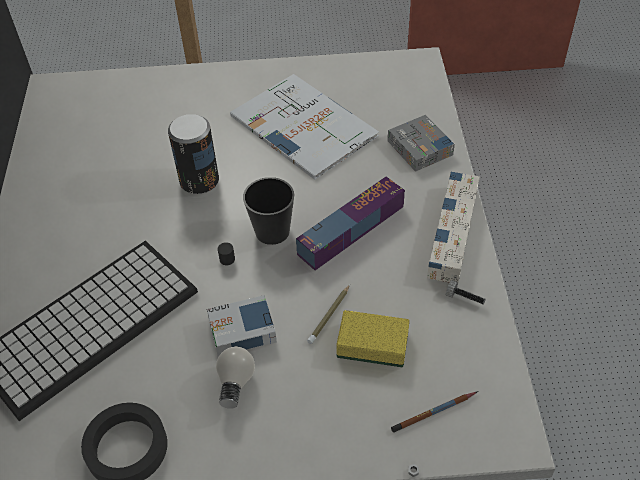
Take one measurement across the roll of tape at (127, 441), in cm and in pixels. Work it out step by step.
Real span ≈ 10.7 cm
Edge pixels: (82, 441), (166, 441)
Span in the image = 166 − 82 = 84 px
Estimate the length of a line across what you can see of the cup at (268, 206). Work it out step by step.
Real span ≈ 10.3 cm
Edge pixels: (268, 177), (268, 244)
Span in the image = 244 − 177 = 67 px
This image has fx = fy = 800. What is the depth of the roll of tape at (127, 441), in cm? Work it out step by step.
Depth = focal length × real span / span in the image = 800 × 10.7 / 84 = 101.9 cm
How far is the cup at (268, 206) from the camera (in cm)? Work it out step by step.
Depth = focal length × real span / span in the image = 800 × 10.3 / 67 = 123.0 cm
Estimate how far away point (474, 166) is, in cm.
222.2
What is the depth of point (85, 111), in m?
1.466
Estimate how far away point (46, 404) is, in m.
1.082
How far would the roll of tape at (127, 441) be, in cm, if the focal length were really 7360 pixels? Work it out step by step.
Depth = focal length × real span / span in the image = 7360 × 10.7 / 84 = 937.5 cm
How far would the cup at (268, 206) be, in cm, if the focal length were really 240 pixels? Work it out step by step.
Depth = focal length × real span / span in the image = 240 × 10.3 / 67 = 36.9 cm
